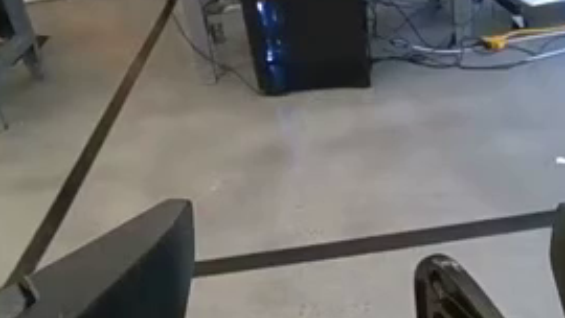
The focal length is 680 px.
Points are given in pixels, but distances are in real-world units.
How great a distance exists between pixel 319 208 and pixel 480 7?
1.63 m

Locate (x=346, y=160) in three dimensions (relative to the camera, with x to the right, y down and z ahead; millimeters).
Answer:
(210, 1, 2195)

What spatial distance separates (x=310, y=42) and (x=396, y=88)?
379 mm

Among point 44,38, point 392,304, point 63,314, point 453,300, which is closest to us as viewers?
point 63,314

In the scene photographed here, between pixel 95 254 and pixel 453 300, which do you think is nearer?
pixel 95 254

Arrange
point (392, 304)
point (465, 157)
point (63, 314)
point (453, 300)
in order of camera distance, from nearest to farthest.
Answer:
1. point (63, 314)
2. point (453, 300)
3. point (392, 304)
4. point (465, 157)

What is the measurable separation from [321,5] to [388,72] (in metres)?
0.44

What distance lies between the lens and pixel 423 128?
2303mm

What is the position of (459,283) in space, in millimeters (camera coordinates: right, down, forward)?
(72, 50, 274)

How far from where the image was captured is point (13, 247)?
2.00m

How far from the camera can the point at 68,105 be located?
2.93 meters

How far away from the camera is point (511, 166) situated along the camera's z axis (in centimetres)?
200.4

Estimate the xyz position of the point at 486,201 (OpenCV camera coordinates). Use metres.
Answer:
(0.571, 0.118, 1.873)

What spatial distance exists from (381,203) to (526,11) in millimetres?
1413

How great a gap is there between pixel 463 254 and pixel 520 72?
3.796 feet

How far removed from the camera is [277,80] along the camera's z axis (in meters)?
2.71

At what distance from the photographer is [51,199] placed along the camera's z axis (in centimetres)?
222.1

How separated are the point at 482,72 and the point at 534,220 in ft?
3.32

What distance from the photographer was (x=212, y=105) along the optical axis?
107.43 inches

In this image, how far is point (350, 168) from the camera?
2.15 m

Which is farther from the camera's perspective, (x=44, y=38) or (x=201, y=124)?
(x=44, y=38)

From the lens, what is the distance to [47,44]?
12.486ft
